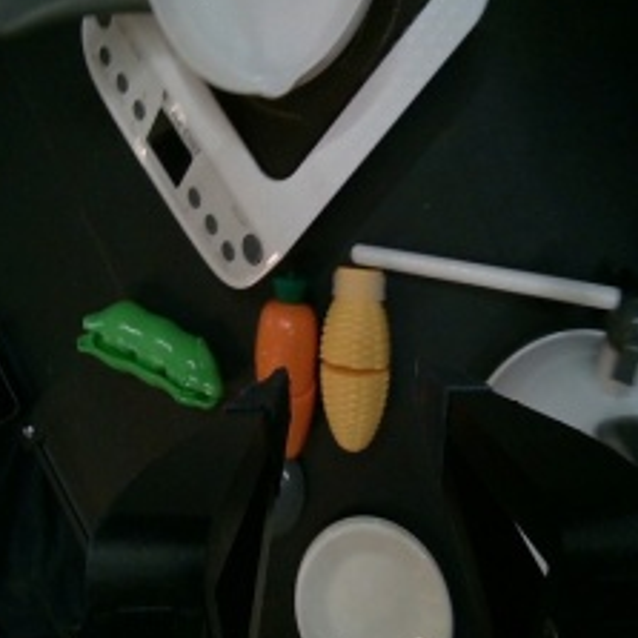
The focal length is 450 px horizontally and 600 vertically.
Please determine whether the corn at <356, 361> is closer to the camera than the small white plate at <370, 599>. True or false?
true
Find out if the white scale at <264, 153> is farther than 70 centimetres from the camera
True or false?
false
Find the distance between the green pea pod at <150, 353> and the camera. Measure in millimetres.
293 millimetres from the camera.
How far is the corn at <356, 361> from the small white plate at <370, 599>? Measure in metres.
Just about 0.134 metres.
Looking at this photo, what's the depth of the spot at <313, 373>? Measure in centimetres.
27.3 centimetres or so.
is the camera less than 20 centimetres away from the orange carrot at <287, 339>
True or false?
false
